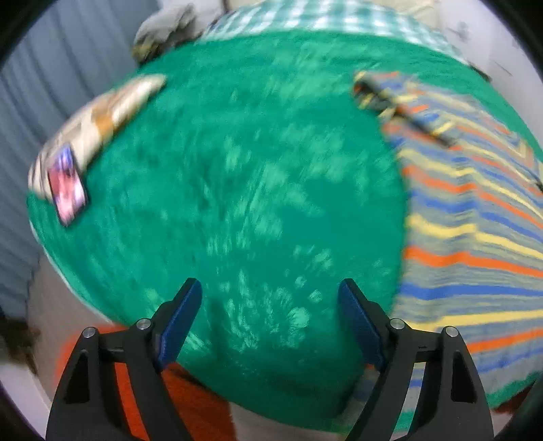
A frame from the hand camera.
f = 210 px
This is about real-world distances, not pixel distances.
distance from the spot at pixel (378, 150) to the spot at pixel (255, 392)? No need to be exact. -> 24 cm
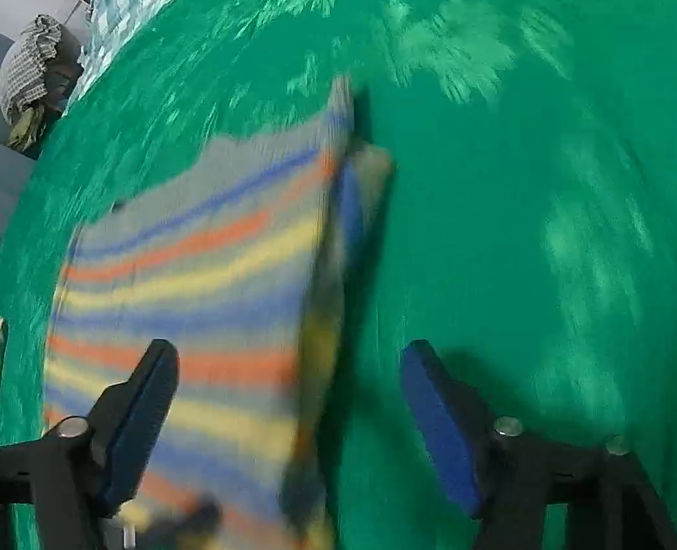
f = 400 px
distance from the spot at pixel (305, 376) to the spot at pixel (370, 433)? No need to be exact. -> 4 cm
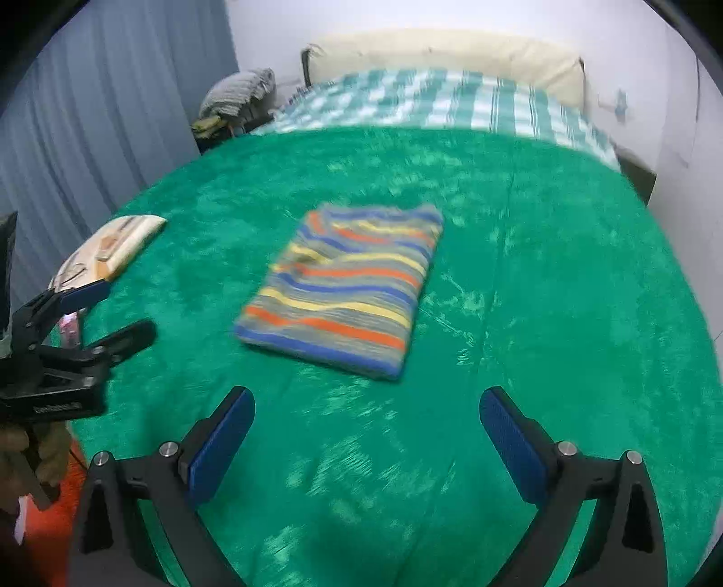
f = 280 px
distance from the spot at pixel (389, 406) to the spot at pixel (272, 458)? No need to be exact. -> 12 cm
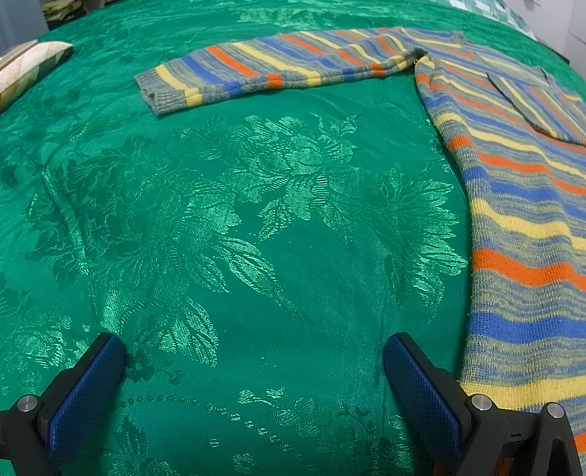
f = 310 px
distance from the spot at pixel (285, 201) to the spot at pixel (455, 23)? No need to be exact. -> 66 cm
